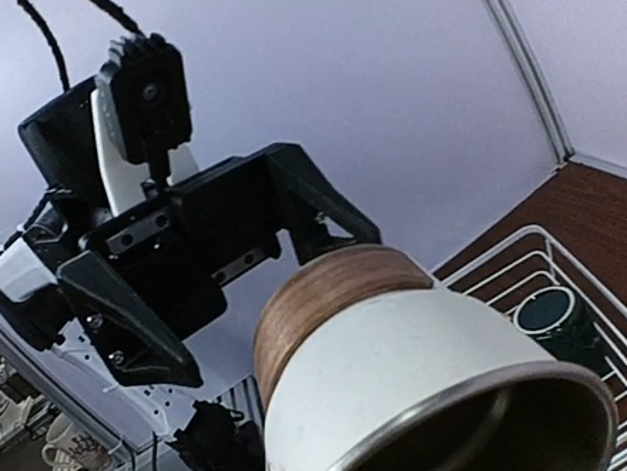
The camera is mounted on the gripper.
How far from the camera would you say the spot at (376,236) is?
7.9 in
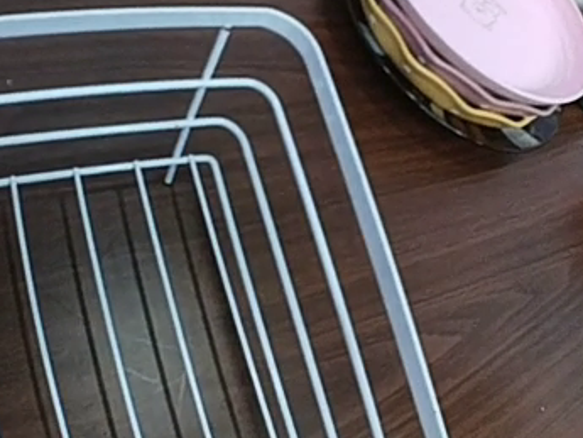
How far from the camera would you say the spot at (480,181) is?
16.0 in
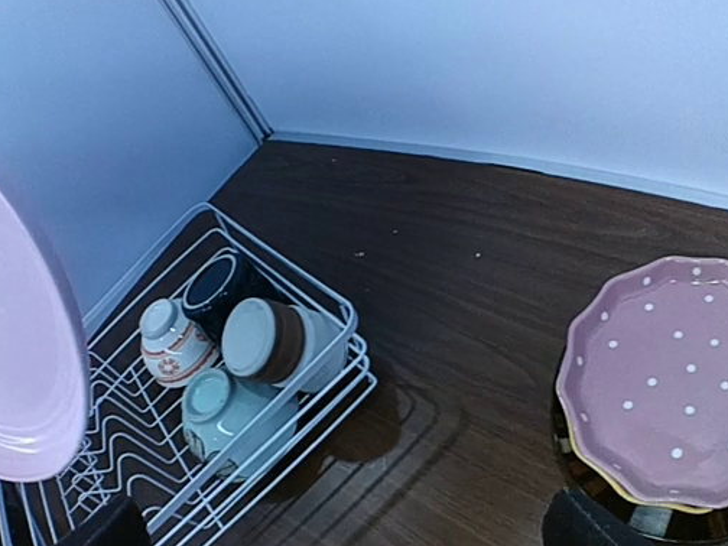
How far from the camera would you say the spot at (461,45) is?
19.7 in
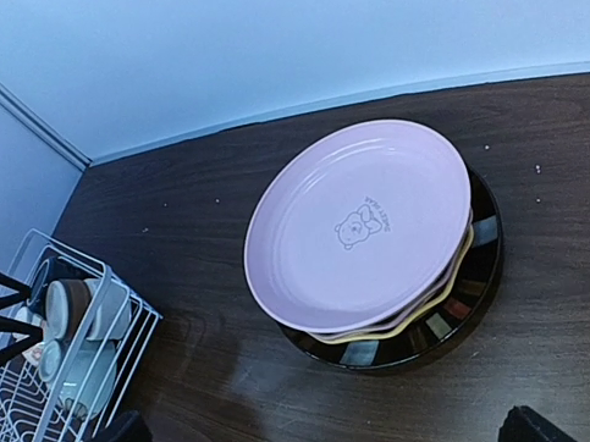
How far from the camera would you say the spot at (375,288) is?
11.8 in
